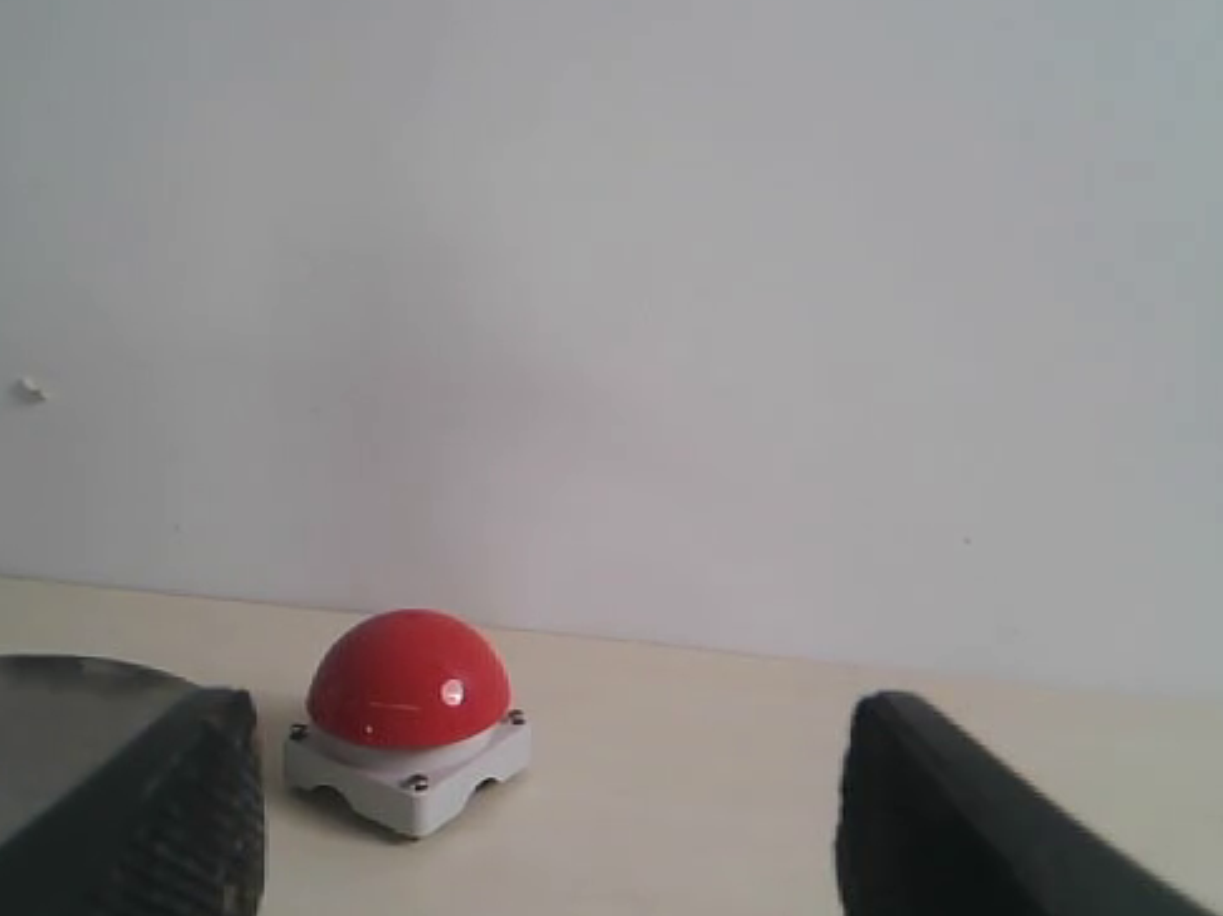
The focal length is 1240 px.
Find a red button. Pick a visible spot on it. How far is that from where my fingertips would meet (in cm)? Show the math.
Where the fingertips would meet: at (563, 784), depth ≈ 12.0 cm
Red button: at (413, 683), depth ≈ 52.6 cm
Forward = object depth - fingertip depth = 52.6 - 12.0 = 40.6 cm
Right of the fingertips ≈ -5.8 cm
Down from the fingertips ≈ 7.1 cm
Total distance = √(forward² + right² + down²) = √(40.6² + (-5.8)² + 7.1²) = 41.6 cm
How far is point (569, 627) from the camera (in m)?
0.72
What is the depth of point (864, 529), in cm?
67.0
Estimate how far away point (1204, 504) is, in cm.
63.2
